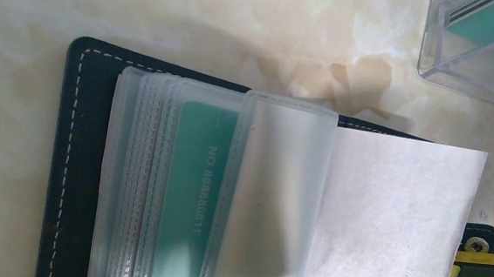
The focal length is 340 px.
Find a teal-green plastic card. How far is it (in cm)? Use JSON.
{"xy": [206, 125], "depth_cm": 9.3}
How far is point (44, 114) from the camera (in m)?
0.091
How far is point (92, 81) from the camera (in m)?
0.094
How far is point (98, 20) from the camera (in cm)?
9.3
